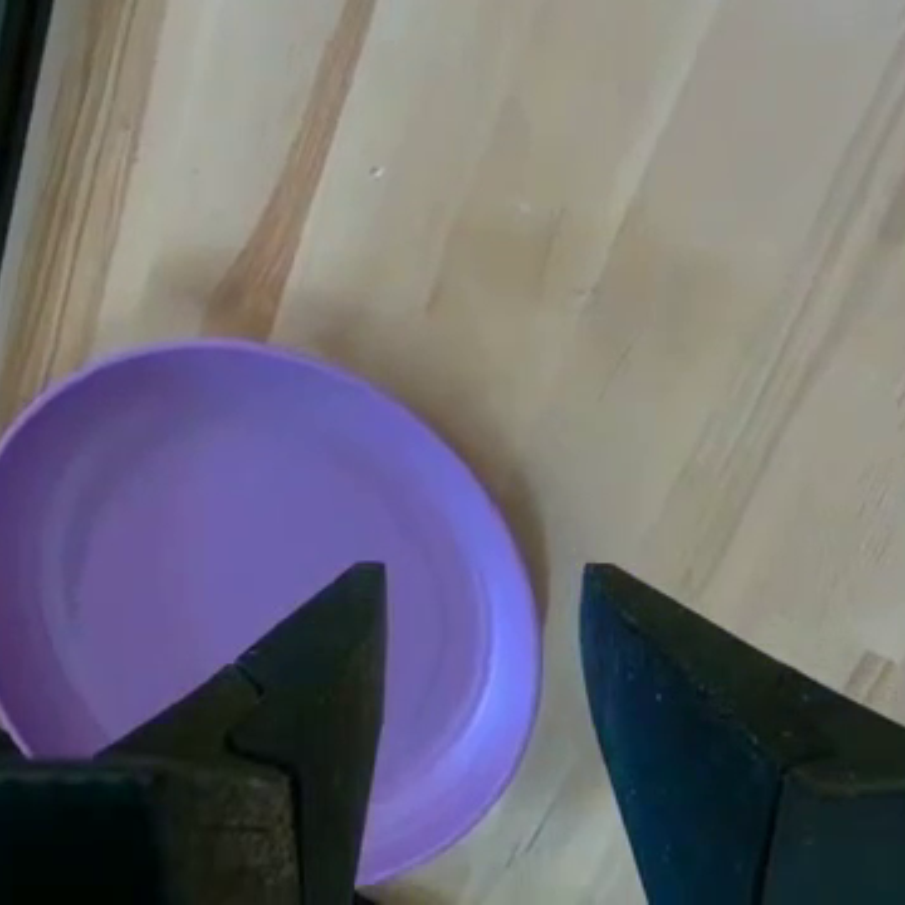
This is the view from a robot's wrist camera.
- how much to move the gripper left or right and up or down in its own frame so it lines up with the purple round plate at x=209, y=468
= 8.1 cm to the left, then 4.1 cm down
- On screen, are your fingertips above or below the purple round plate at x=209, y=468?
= below
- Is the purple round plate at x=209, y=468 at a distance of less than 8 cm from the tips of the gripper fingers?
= nope
